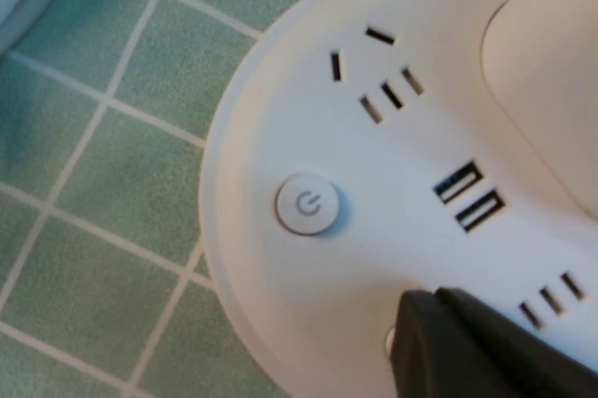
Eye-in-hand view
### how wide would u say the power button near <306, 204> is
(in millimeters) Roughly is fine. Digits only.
15

